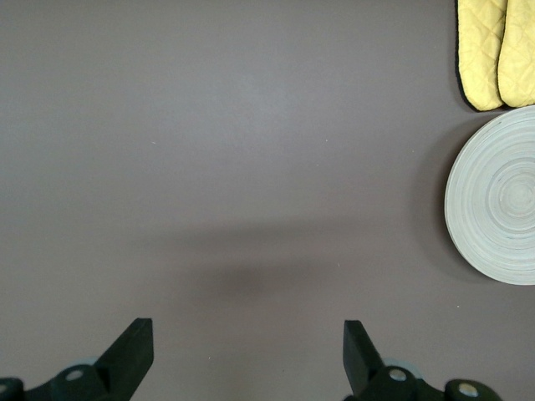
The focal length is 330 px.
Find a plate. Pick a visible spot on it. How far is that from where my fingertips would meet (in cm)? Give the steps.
Where the fingertips would meet: pixel (249, 326), depth ≈ 16.4 cm
Plate: pixel (489, 204), depth ≈ 54.1 cm
Ahead = object depth - fingertip depth = 54.1 - 16.4 = 37.7 cm
Right of the fingertips ≈ 38.0 cm
Down from the fingertips ≈ -6.2 cm
Straight-line distance = sqrt(ahead^2 + right^2 + down^2) = sqrt(37.7^2 + 38.0^2 + (-6.2)^2) = 53.9 cm
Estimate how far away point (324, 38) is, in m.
0.510
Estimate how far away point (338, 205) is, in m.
0.546
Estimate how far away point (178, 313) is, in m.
0.562
